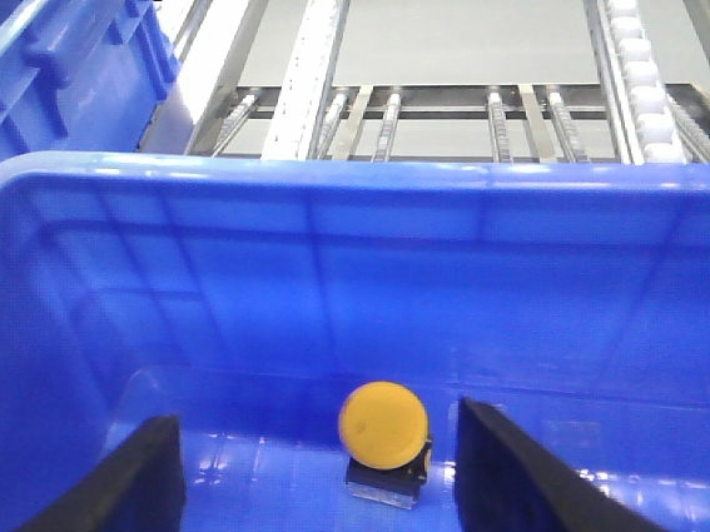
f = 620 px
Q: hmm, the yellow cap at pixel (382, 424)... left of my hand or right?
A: Right
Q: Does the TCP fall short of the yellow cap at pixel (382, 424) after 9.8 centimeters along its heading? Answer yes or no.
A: Yes
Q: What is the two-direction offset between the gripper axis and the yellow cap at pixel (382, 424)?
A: Right 2.9 centimeters and down 7.9 centimeters
